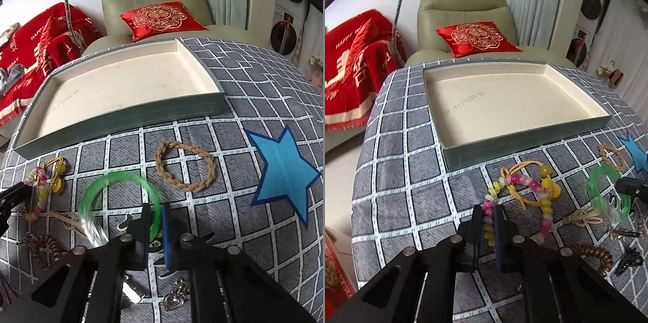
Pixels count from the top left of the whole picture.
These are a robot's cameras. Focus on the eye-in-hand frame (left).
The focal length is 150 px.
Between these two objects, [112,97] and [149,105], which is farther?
[112,97]

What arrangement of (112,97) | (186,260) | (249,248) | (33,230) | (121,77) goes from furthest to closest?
(121,77) > (112,97) > (33,230) > (249,248) > (186,260)

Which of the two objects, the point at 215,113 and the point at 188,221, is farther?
the point at 215,113

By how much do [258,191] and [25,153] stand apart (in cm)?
29.8

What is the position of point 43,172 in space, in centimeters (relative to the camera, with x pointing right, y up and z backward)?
(-14.4, -1.1, -14.6)

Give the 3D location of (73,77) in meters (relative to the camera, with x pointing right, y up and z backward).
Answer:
(-0.191, 0.191, -0.263)

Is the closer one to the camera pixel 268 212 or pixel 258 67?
pixel 268 212

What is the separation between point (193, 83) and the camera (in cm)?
20.2

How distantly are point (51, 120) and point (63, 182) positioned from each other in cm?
13.1

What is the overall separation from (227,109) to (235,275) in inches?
7.11

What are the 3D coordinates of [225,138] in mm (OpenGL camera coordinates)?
(70, 26, -156)

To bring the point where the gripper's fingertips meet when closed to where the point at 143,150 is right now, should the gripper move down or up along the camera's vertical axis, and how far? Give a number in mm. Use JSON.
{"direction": "up", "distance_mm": 54}

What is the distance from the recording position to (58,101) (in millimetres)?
225

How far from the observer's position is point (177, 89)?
19.6cm

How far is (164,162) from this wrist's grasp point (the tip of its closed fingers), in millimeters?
49

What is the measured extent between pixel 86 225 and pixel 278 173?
20.3 cm

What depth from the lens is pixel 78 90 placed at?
22.9cm

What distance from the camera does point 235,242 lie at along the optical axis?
10.8 cm

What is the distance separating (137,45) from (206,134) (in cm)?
24.0

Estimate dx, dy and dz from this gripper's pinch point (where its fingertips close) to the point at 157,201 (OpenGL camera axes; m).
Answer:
(0.001, 0.009, -0.001)

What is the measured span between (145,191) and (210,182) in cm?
5.9

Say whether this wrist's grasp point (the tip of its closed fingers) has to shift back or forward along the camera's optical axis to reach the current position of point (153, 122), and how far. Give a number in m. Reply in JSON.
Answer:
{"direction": "forward", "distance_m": 0.040}

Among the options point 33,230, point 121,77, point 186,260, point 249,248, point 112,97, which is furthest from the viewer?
point 121,77

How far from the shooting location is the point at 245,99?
0.183 meters

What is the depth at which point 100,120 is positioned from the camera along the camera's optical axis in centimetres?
14.6

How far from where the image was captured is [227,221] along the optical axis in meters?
0.117

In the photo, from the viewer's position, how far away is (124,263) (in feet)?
0.203
